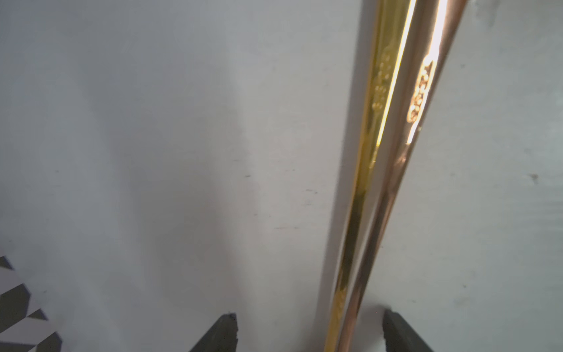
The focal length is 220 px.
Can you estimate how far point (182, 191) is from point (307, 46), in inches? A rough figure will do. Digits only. 3
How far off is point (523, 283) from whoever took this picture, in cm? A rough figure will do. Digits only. 7
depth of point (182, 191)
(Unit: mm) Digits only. 107
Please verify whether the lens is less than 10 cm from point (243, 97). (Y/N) Y
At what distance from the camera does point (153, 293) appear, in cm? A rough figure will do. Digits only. 14
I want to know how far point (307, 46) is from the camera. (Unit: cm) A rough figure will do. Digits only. 7
